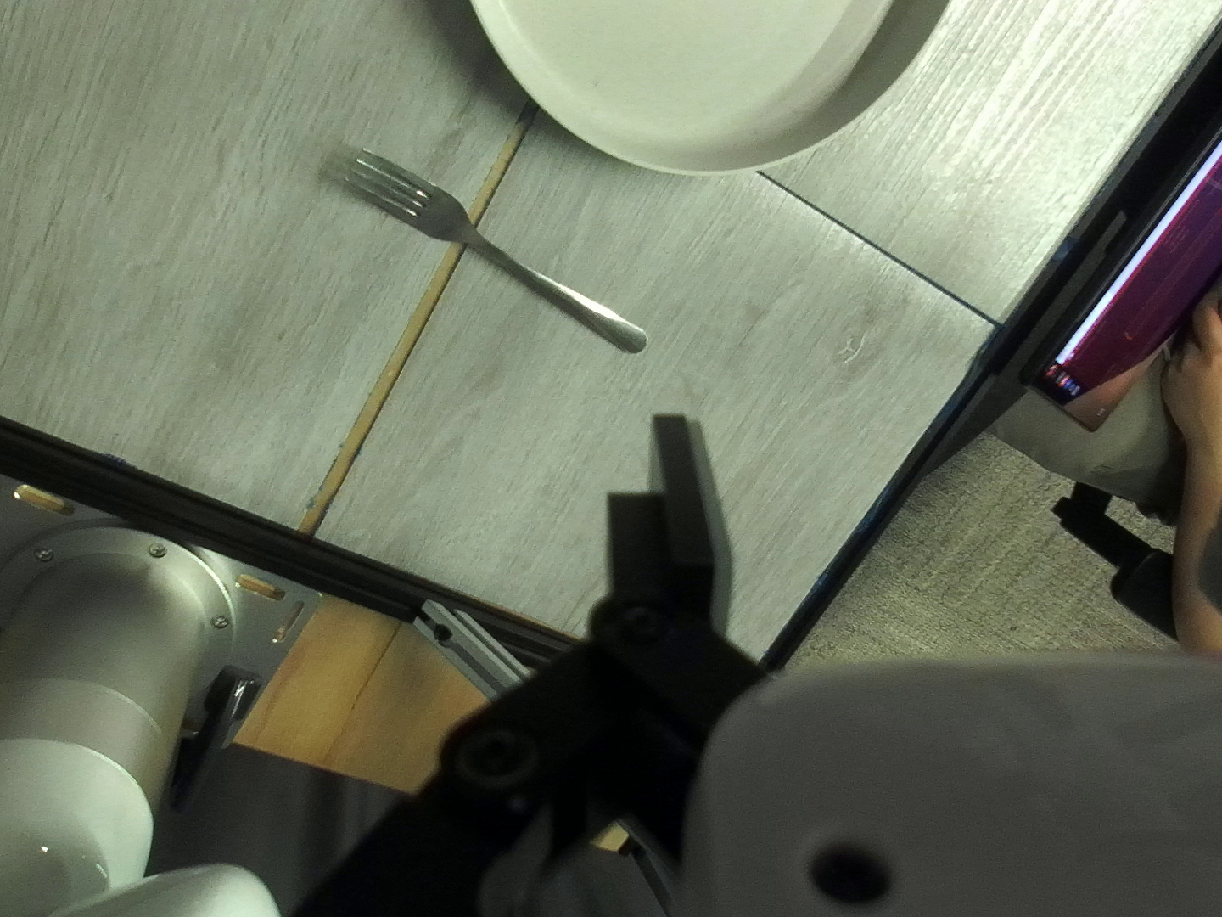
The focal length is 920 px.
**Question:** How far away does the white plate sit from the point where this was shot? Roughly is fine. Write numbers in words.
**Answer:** four hundred fifty-six millimetres

